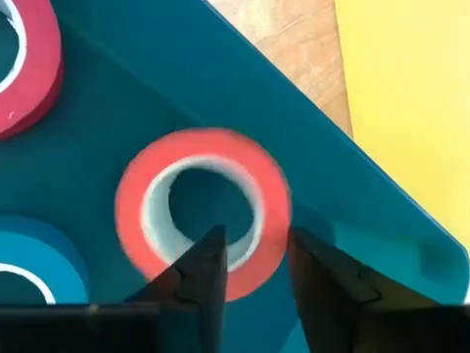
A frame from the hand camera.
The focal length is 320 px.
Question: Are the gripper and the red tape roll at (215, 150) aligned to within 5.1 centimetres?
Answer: Yep.

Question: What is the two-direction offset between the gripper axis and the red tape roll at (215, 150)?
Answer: Left 1.3 centimetres, up 2.9 centimetres.

